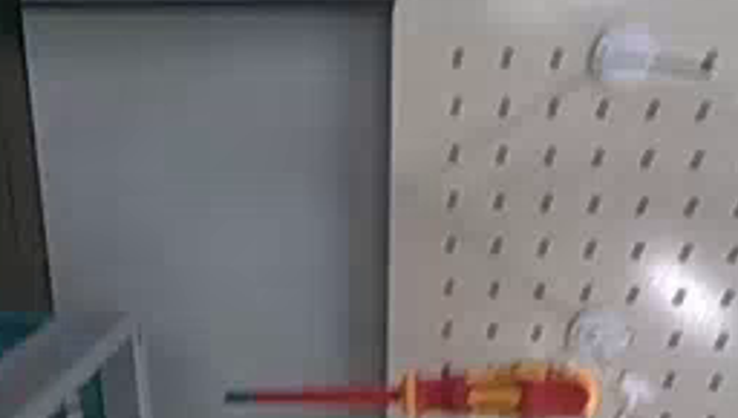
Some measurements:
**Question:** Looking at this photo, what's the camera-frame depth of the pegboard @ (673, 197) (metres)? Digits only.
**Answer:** 0.38

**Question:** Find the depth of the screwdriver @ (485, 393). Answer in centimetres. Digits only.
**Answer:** 33

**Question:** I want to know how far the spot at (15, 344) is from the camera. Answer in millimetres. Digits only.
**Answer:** 260

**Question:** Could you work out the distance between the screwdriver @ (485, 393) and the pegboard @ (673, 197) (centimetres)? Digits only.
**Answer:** 17

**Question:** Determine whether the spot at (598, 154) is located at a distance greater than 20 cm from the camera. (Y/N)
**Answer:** Y

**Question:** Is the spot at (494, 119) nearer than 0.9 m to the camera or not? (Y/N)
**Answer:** Y

